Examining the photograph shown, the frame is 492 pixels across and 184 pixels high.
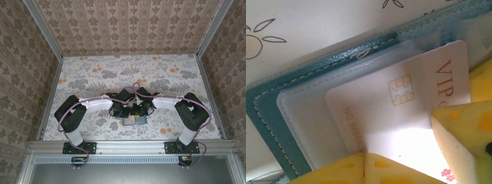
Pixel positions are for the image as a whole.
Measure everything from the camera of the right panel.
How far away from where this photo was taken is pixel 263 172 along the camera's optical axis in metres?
0.09

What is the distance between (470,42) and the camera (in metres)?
0.09

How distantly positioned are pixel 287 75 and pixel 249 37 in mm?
17

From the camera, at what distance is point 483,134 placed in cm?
6.0

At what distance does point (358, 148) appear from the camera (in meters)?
0.09

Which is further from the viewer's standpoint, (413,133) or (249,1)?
(413,133)

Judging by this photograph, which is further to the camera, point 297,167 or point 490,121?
point 297,167

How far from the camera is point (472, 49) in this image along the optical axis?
0.299 feet

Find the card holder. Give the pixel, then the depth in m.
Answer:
(265, 110), 0.077 m

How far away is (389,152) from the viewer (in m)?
0.10

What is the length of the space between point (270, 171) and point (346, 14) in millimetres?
68

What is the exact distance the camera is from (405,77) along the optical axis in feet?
0.27

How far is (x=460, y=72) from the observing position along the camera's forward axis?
87 mm

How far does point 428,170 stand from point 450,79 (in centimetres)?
4.7

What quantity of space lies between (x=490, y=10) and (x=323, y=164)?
0.09m

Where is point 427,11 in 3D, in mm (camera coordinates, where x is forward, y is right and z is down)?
(84, 22, -30)

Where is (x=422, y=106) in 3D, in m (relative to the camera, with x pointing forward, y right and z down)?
(0.089, 0.021, 0.005)

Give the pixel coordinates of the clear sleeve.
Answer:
(302, 110)

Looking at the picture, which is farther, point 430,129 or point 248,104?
point 430,129
